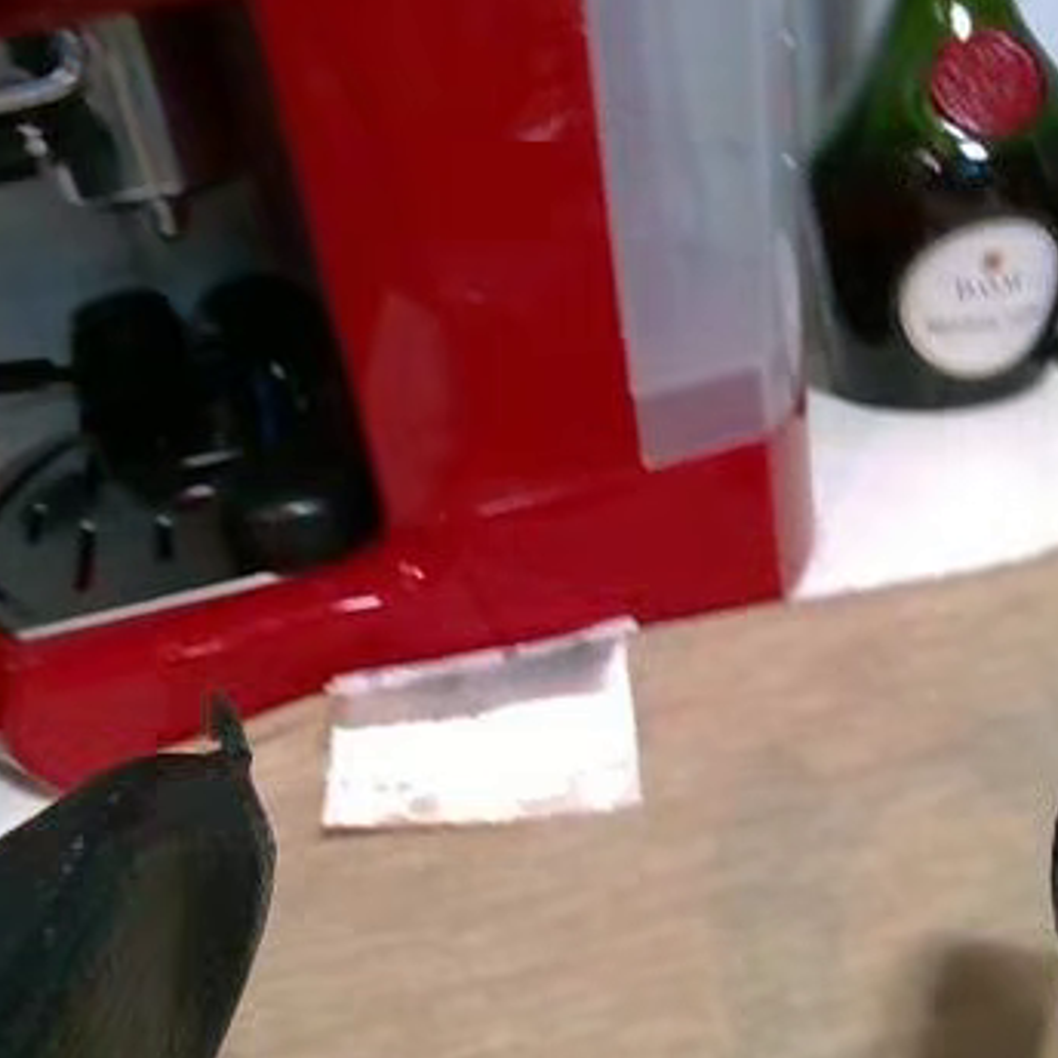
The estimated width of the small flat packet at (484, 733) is seventy-four millimetres.
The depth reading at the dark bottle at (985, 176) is four hundred thirteen millimetres.
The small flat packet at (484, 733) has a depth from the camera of three hundred millimetres.
